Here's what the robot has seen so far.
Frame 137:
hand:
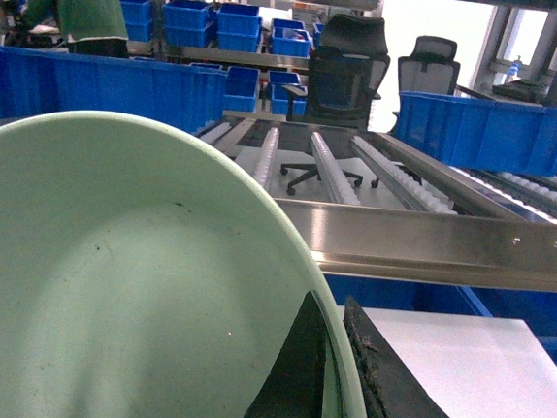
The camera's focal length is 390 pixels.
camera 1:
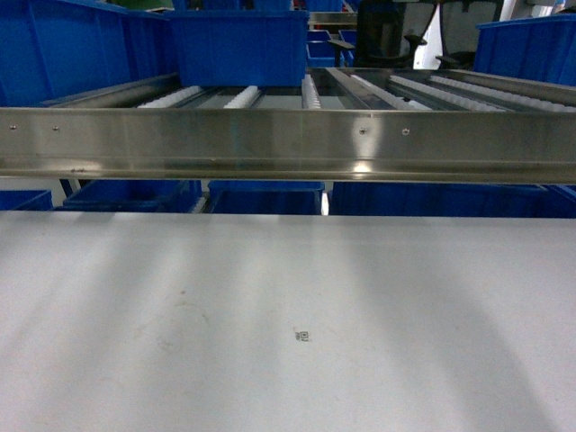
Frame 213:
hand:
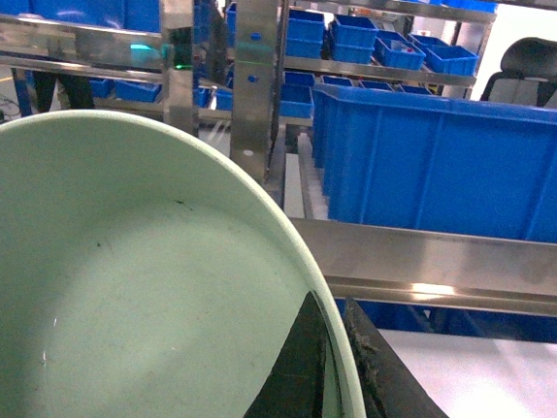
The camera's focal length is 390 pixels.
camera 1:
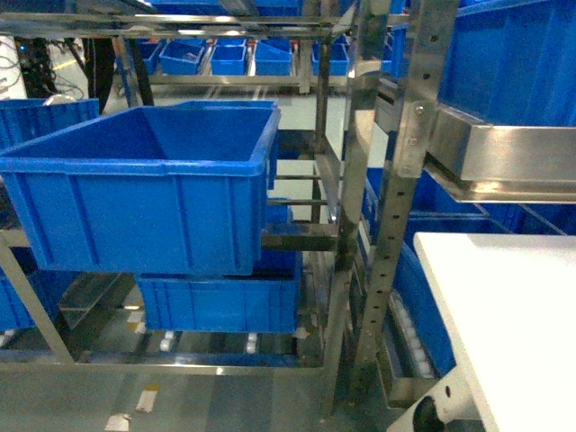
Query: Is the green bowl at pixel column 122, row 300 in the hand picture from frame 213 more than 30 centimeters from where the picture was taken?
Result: Nope
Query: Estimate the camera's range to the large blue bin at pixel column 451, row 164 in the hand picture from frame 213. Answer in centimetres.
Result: 42.7 centimeters
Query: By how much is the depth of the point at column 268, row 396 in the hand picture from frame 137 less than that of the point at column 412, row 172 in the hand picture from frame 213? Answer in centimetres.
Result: 37.1 centimeters
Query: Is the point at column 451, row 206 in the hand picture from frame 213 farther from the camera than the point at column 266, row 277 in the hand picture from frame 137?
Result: Yep
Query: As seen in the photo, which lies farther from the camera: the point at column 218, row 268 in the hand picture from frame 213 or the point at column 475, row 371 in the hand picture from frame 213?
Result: The point at column 475, row 371 in the hand picture from frame 213
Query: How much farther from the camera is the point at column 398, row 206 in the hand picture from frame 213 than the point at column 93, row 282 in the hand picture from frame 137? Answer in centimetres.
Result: 33.5 centimeters
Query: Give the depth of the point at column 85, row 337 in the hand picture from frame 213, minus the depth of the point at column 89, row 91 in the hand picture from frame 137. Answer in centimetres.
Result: -84.5 centimeters
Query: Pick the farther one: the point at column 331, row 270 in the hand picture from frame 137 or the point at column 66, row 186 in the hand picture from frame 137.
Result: The point at column 331, row 270 in the hand picture from frame 137
